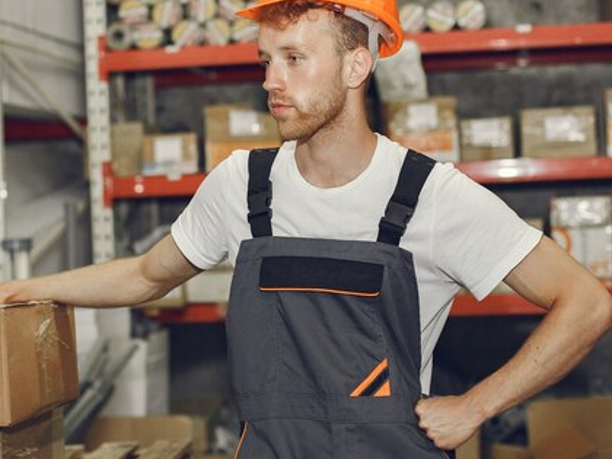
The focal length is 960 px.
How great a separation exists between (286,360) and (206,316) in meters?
2.16

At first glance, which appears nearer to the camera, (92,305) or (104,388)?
(92,305)

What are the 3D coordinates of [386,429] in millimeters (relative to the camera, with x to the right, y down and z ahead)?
(150, 370, 1800)

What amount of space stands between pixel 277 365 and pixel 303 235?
275mm

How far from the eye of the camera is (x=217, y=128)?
3.90 meters

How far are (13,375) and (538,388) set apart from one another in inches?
39.8

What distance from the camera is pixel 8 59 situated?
3.62 meters

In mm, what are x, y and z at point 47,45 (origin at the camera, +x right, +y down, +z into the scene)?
(-1098, -780, 4047)

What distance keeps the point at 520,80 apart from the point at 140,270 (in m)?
2.90

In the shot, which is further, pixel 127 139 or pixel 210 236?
pixel 127 139

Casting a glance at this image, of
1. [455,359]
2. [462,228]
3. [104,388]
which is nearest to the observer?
[462,228]

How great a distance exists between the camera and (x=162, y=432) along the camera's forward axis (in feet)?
12.2

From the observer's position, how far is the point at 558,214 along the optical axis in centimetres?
383

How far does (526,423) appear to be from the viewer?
153 inches

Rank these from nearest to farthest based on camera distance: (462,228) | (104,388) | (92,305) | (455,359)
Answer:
(462,228) → (92,305) → (104,388) → (455,359)

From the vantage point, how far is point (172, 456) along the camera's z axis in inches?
112

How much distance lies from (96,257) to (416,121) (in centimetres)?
141

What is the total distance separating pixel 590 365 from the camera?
4.60m

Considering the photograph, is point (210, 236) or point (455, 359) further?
point (455, 359)

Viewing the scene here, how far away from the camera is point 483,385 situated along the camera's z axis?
6.02ft

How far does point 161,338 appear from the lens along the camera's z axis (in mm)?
4206

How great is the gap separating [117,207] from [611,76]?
2.39 meters

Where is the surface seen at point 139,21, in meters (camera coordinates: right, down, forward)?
(-0.70, -0.87, 4.00)
